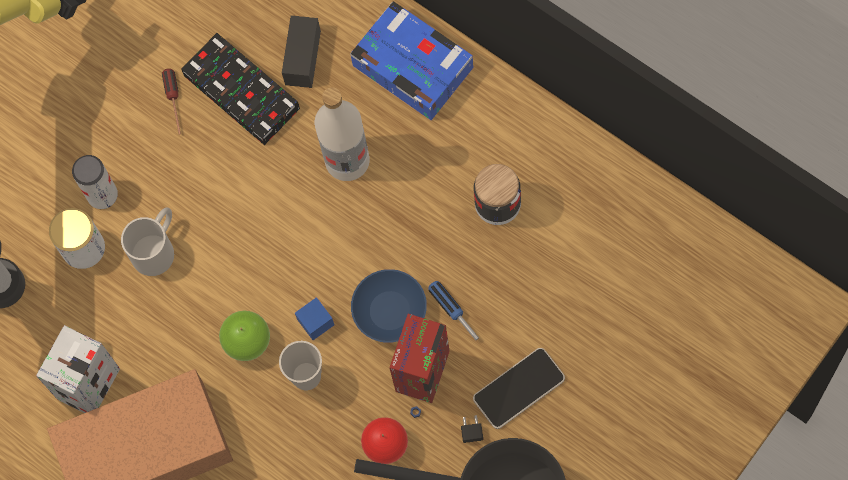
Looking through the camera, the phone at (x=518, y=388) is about 11.9ft away.
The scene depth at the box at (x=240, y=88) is 12.4ft.
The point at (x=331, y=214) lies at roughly 12.3ft from the camera.
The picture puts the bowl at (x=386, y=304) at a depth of 12.1ft.
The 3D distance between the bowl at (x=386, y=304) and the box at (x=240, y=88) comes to 1.5ft.
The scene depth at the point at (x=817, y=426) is 14.9ft.
